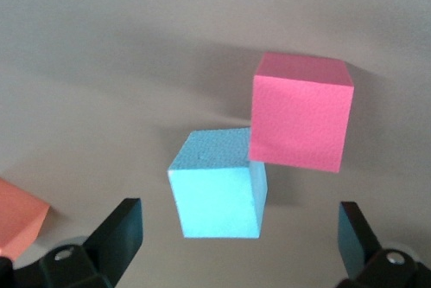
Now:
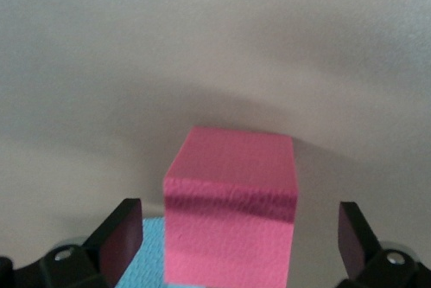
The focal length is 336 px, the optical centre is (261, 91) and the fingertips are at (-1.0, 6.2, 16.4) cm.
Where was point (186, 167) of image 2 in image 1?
[267, 71]
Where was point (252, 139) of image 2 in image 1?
[314, 61]
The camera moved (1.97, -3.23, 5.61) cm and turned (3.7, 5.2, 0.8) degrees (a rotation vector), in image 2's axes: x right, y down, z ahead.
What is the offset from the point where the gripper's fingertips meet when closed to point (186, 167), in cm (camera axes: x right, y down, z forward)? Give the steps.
Match in image 1: (267, 71)
Lens distortion: small
Without the rotation = (267, 71) rotated by (-3.7, -5.2, -0.8) degrees = (236, 93)
Shift in y = 93 - 167 = -74 px
Pixels from centre = 93 - 91 = 2 px
Depth = (focal length · move down - pixels from centre · move ahead) / shift = (336 · (-3.23) - 2 · 5.61) / (-74) = (-1085.28 - 11.22) / (-74) = -1096.5 / (-74) = 14.8 cm
Right of the camera = (x - centre x) · depth / focal length = (186 - 261) · 14.8 / 336 = -3.3 cm
Down from the camera = (y - centre y) · depth / focal length = (167 - 91) · 14.8 / 336 = 3.3 cm
Offset = (right, down, depth) - fingertips = (-3.3, 3.3, 14.8) - (-1.0, 6.2, 16.4) = (-2.3, -2.9, -1.6) cm
Between the fingers? no
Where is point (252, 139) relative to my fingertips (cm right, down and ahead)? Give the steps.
Match in image 1: (314, 61)
Lens distortion: small
Without the rotation = (314, 61) rotated by (-3.7, -5.2, -0.8) degrees = (283, 82)
Shift in y = 82 - 139 = -57 px
Pixels from centre = 82 - 91 = -9 px
Depth = (focal length · move down - pixels from centre · move ahead) / shift = (336 · (-3.23) - (-9) · 5.61) / (-57) = (-1085.28 - (-50.49)) / (-57) = -1034.79 / (-57) = 18.2 cm
Right of the camera = (x - centre x) · depth / focal length = (252 - 261) · 18.2 / 336 = -0.5 cm
Down from the camera = (y - centre y) · depth / focal length = (139 - 91) · 18.2 / 336 = 2.6 cm
Offset = (right, down, depth) - fingertips = (-0.5, 2.6, 18.2) - (-1.0, 6.2, 16.4) = (0.5, -3.6, 1.8) cm
Between the fingers? no
